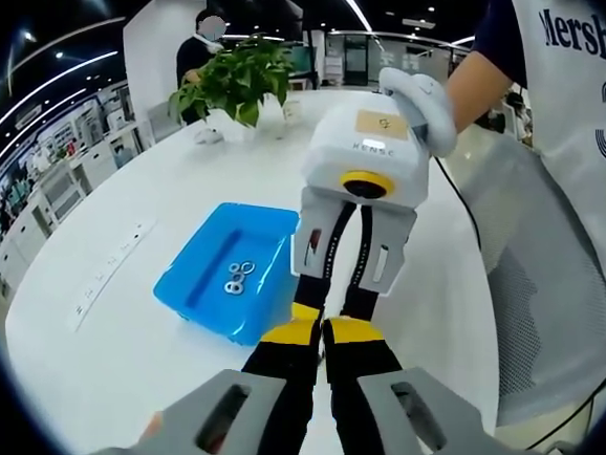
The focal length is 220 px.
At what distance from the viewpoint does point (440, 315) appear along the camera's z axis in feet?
0.657

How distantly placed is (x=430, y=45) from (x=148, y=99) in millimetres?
6408

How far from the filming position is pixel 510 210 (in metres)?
0.245

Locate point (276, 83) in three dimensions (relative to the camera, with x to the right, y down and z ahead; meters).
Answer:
(-0.081, -0.393, 0.514)

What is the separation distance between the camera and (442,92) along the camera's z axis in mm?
87

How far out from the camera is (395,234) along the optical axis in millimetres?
147

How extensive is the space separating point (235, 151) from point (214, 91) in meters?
0.189

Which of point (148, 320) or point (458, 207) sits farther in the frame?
point (458, 207)

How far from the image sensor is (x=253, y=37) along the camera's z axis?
45.0 centimetres

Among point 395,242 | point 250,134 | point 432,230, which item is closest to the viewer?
point 395,242

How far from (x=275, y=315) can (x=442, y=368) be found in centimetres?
18.9

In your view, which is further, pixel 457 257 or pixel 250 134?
pixel 250 134

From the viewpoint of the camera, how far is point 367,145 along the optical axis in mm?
92

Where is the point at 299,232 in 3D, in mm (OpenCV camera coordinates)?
(-3, 3, 162)

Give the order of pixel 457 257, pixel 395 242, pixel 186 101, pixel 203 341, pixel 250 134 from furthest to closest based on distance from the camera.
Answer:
pixel 250 134
pixel 186 101
pixel 457 257
pixel 203 341
pixel 395 242

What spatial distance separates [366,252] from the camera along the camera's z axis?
0.152 meters

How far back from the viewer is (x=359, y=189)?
111mm

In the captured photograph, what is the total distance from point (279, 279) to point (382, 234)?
0.461ft

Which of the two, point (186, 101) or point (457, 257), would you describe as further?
point (186, 101)

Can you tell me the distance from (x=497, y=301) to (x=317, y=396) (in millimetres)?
277

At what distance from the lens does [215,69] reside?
47.4 centimetres

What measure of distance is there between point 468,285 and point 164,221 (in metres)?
0.516

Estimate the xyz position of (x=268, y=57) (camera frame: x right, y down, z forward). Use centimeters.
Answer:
(-10.9, -48.8, 49.7)
